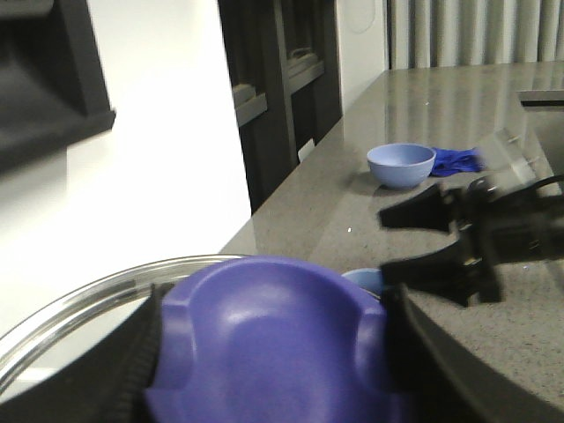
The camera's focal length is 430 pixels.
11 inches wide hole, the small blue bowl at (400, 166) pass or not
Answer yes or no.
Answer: yes
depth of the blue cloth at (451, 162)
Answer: 40.5 inches
